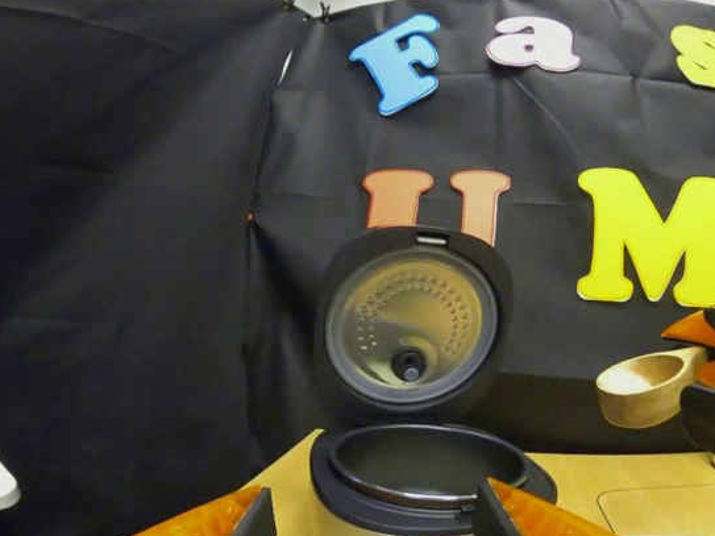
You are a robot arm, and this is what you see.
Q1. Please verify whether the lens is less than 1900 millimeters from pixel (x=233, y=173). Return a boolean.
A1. true

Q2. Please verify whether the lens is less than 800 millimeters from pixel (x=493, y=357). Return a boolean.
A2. true

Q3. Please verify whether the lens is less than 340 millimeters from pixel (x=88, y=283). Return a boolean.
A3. false

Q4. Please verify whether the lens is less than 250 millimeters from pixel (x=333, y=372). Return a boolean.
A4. false

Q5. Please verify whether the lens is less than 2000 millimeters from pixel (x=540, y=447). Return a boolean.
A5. true

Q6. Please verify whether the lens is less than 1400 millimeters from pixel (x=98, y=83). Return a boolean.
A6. true

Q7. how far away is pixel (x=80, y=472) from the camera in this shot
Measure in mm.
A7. approximately 635 millimeters

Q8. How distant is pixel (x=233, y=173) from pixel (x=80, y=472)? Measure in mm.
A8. approximately 834 millimeters

